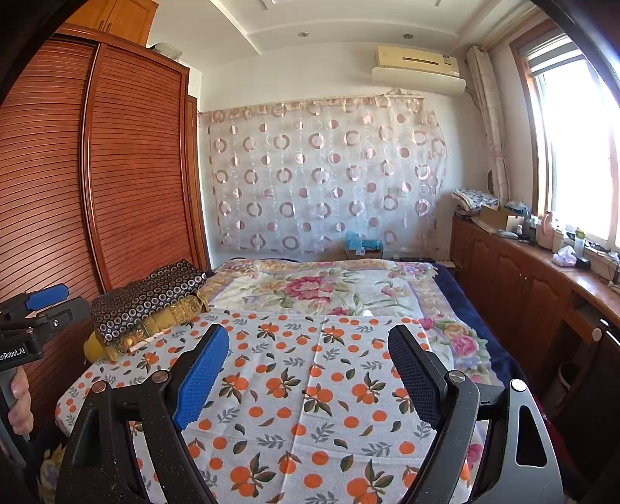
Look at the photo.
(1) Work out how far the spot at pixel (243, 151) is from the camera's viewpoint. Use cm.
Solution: 205 cm.
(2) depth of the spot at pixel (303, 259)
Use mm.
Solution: 2319 mm.
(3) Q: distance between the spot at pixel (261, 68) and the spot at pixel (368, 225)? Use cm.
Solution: 190 cm.
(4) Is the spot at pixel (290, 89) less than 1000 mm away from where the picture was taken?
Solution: No.
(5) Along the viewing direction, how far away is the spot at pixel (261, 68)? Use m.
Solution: 1.77 m.
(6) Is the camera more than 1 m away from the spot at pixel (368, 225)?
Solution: Yes.
